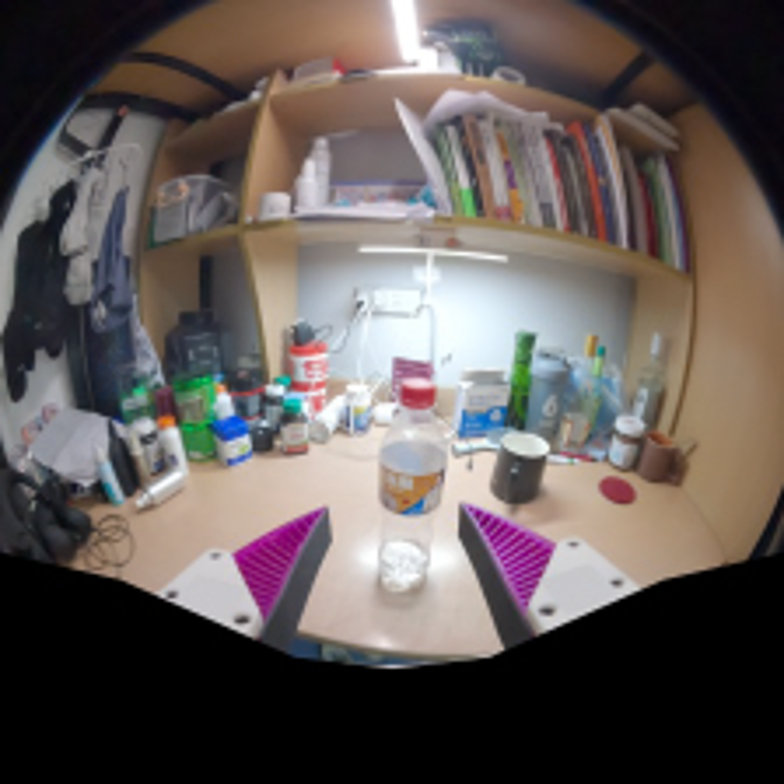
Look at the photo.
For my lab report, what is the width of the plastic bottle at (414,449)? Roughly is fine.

Around 6cm, I'd say.

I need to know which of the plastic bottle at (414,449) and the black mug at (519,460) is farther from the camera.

Probably the black mug.

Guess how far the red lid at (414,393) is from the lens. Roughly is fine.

Maybe 26cm.

